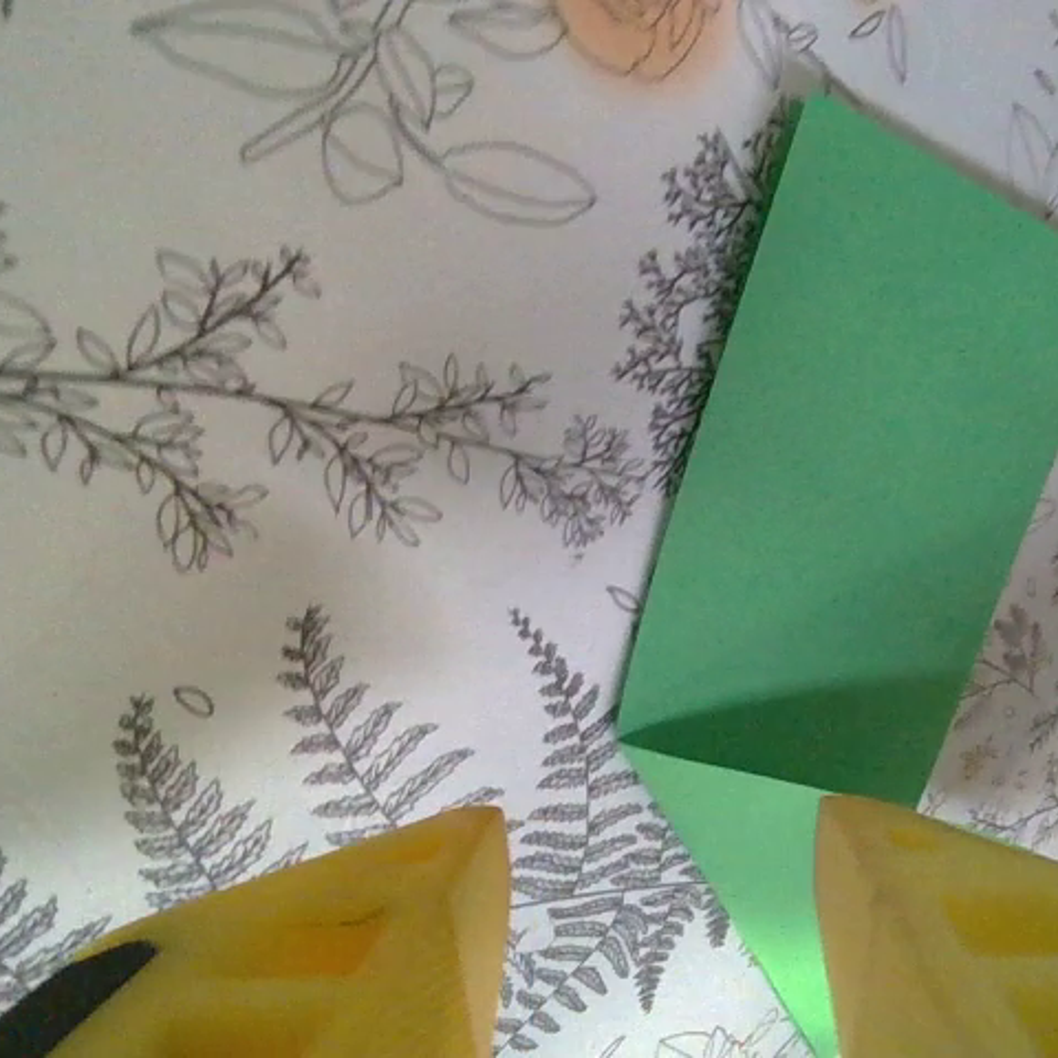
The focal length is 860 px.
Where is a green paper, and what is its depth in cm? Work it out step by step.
Location: (915, 340)
Edges: (707, 876), (969, 181)
Apparent span = sqrt((969 - 707)**2 + (876 - 181)**2) = 743 px
True span ~ 13.1 cm
Depth = focal length * true span / apparent span = 860 * 13.1 / 743 = 15.2 cm
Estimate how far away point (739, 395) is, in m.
0.130
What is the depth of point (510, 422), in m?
0.110
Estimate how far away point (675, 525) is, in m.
0.132
